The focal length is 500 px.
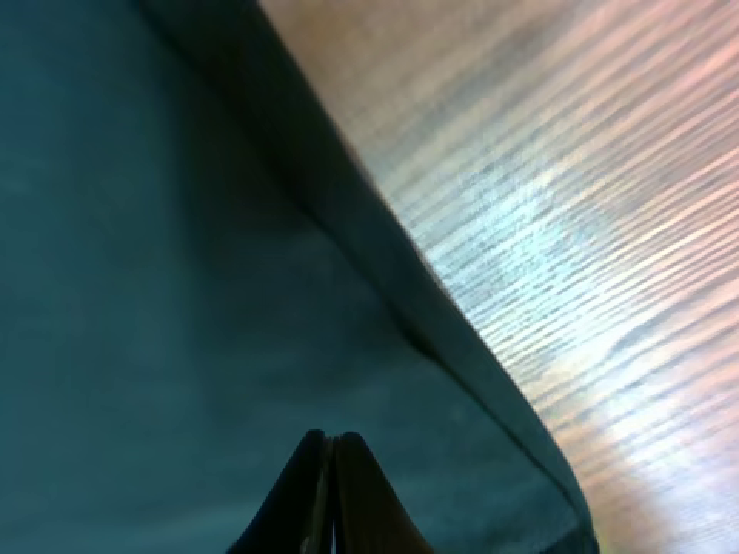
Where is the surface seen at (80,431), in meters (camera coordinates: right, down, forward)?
(-0.095, 0.051, 0.157)

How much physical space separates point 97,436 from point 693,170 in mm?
189

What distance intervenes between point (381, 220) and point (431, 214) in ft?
0.04

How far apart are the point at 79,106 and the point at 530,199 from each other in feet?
0.35

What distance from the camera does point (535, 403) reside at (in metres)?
0.17

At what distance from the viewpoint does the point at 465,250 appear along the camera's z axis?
13.4 cm

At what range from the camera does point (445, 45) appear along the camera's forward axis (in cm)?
10.6

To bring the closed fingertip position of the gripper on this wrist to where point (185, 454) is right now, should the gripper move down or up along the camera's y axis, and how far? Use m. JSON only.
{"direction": "down", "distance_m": 0.026}

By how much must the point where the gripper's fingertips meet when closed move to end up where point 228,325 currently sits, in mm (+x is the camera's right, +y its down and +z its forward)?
(-33, -21, 46)

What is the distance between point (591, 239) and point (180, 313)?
0.371 feet

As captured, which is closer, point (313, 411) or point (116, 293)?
point (116, 293)

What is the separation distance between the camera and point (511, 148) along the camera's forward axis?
0.395 ft

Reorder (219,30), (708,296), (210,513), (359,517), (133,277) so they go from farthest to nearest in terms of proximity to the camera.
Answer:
(210,513), (708,296), (133,277), (219,30), (359,517)

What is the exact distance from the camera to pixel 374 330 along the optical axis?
0.479 feet

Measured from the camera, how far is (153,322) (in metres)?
0.14

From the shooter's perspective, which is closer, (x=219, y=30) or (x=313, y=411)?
(x=219, y=30)

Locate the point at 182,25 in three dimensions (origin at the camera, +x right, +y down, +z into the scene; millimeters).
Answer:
(-38, -52, 99)

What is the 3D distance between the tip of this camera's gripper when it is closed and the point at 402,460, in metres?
0.09

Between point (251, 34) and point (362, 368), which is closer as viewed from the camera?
point (251, 34)

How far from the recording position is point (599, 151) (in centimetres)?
12.3

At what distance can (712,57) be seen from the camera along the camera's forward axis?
11.4cm

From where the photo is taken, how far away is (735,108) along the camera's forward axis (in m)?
0.12

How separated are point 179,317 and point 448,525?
0.14 m

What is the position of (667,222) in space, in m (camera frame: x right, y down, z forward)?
(0.077, -0.014, 0.136)

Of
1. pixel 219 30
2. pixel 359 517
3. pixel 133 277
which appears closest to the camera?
pixel 359 517

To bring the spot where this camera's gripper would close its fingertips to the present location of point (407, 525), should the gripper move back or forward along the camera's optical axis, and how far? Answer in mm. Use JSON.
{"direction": "back", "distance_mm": 34}

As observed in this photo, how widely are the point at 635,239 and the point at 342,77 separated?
8.8 cm
